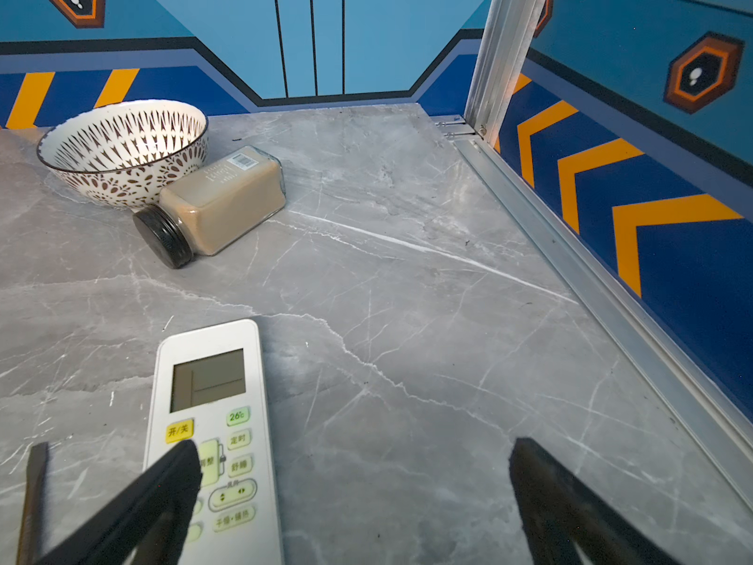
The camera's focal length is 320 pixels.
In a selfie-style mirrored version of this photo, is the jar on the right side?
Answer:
Yes
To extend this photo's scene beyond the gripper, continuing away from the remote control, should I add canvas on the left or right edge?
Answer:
Right
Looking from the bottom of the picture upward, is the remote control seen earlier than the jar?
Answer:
Yes
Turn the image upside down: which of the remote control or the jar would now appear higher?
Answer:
The remote control
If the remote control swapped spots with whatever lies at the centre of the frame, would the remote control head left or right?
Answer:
Right
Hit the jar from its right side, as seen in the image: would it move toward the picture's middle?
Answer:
No
